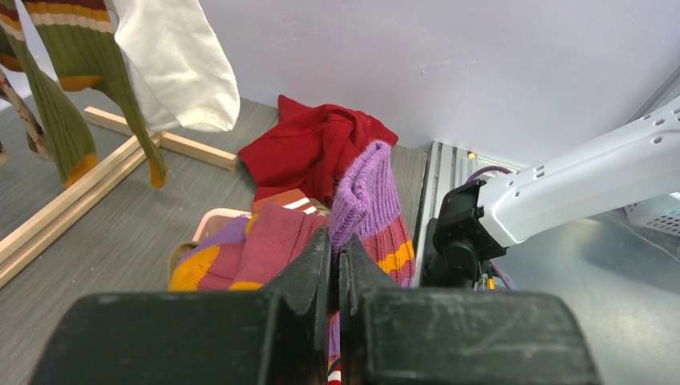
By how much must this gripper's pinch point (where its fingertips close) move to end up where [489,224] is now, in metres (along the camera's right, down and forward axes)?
(0.153, 0.012, 0.197)

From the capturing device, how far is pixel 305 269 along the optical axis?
96 millimetres

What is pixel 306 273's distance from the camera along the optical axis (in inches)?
3.64

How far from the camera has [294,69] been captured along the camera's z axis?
0.664 metres

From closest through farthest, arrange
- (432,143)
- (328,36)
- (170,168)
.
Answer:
(170,168) < (328,36) < (432,143)

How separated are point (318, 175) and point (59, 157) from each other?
1.049ft

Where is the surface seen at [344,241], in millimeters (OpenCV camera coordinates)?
(2, 16, 121)

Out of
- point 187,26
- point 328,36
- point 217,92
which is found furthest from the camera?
point 328,36

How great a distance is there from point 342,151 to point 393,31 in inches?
9.24

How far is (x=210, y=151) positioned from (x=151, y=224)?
144 millimetres

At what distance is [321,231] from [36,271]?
439mm

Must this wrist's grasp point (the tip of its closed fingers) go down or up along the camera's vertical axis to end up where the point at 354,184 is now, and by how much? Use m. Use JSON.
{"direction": "up", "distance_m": 0.022}

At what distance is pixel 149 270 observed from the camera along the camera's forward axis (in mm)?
421

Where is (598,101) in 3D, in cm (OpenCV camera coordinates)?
(42.4, -15.3, 56.2)

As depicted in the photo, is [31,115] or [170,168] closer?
[31,115]

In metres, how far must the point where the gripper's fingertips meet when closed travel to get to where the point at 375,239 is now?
0.019

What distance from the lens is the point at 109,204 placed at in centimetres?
47.6

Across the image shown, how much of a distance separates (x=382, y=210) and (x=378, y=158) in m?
0.023

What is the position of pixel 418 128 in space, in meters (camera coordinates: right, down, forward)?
(0.156, -0.131, 0.687)

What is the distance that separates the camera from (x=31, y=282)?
0.390 metres

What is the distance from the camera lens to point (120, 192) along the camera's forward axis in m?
0.493

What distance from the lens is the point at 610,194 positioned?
0.286m

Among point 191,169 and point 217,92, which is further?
point 191,169

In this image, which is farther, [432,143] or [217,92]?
[432,143]

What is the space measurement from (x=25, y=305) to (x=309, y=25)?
1.824 feet

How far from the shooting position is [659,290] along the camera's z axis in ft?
1.711

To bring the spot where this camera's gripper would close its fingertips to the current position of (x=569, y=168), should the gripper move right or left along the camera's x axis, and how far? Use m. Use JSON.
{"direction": "right", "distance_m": 0.203}
